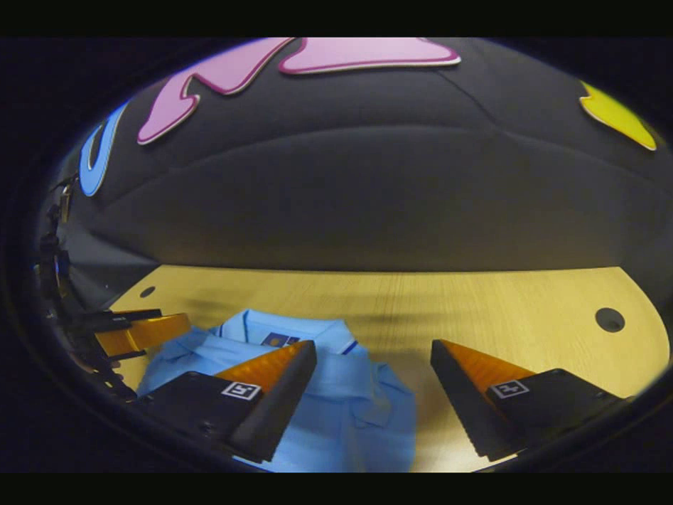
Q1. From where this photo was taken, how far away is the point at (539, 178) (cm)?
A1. 15.5

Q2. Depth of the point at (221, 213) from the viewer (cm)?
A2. 29.6

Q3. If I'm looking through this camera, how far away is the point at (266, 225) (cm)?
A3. 29.9

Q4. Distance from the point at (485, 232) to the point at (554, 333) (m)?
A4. 0.174

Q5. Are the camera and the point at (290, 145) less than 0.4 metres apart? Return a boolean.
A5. True

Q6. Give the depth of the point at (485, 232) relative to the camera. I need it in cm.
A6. 22.7

